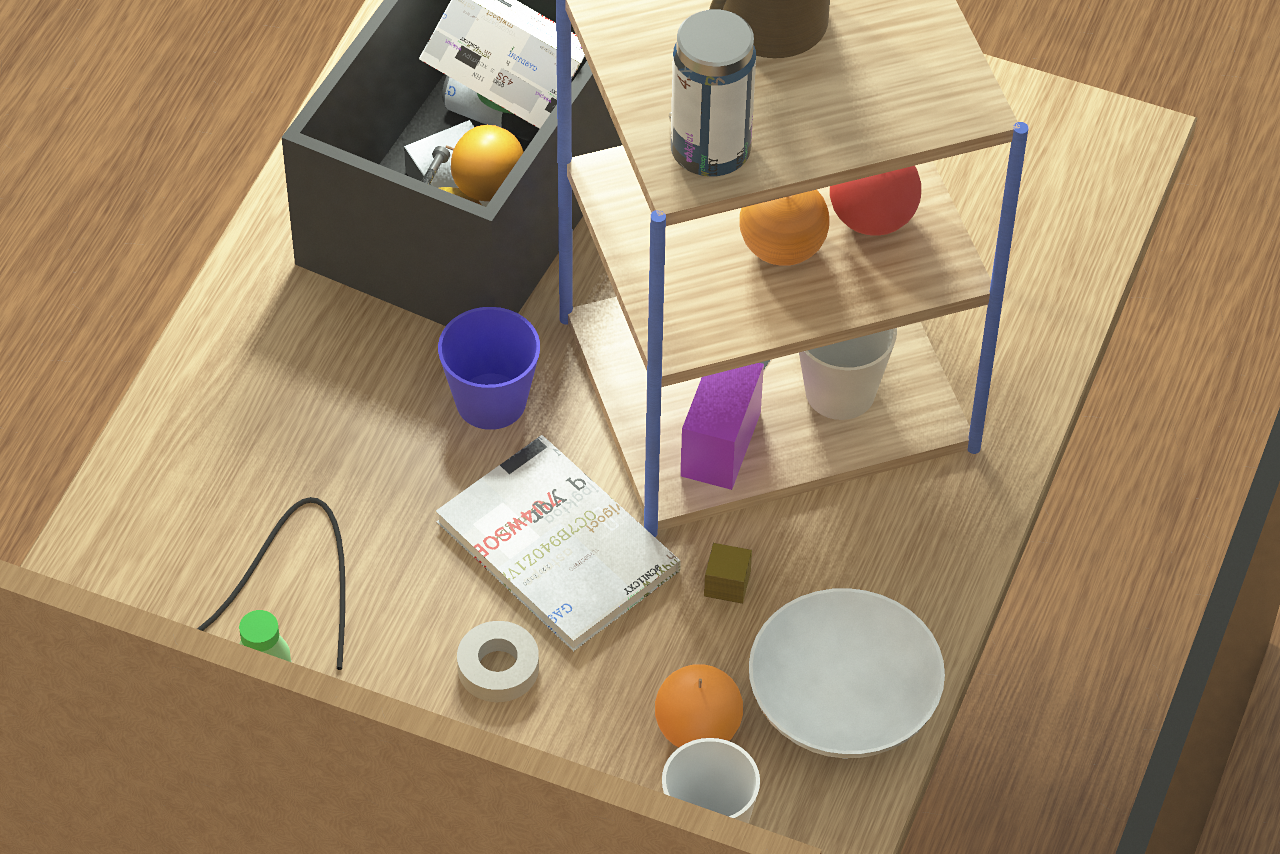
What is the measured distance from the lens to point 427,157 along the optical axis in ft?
10.398

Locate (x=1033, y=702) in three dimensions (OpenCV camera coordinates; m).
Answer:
(0.419, 0.293, 3.810)

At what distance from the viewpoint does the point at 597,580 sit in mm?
2932

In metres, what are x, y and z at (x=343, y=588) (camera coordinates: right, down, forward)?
(-0.243, 0.133, 2.939)

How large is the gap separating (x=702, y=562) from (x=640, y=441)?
125 millimetres

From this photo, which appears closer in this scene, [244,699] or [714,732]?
[244,699]

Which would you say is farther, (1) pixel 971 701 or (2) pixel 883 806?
(1) pixel 971 701

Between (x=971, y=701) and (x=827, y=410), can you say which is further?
(x=971, y=701)

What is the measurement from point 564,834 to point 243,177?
198.3 cm

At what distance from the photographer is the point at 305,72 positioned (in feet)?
14.201

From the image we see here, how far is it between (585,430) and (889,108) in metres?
0.473

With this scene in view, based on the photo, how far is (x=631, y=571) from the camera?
2937 mm

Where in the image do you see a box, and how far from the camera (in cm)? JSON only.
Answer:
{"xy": [501, 54], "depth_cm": 305.4}

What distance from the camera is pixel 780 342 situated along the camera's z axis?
111.46 inches

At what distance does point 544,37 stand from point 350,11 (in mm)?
1368

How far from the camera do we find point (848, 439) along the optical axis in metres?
3.022

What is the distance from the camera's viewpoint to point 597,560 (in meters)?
2.944

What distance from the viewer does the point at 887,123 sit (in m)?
2.704
